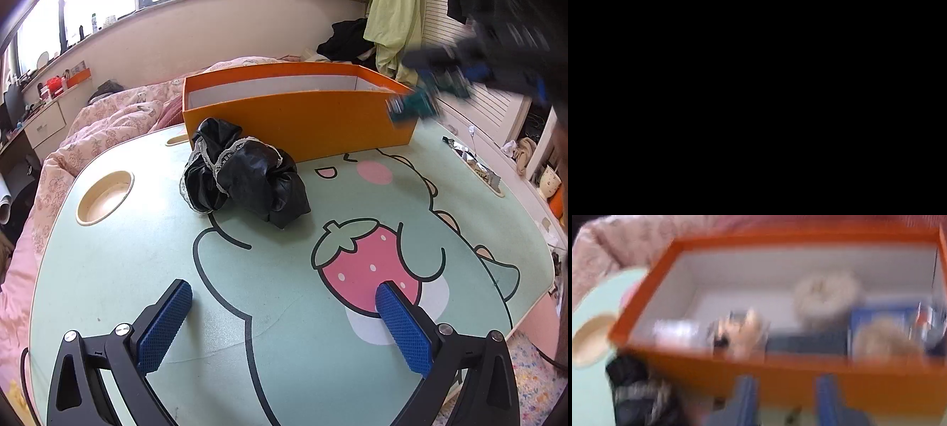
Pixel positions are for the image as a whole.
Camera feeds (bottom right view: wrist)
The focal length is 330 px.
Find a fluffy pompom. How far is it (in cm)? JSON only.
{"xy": [826, 294], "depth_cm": 26.2}
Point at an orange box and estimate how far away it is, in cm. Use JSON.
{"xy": [806, 385], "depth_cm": 18.8}
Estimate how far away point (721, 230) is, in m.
0.412
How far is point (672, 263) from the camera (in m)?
0.295
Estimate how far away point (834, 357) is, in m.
0.217
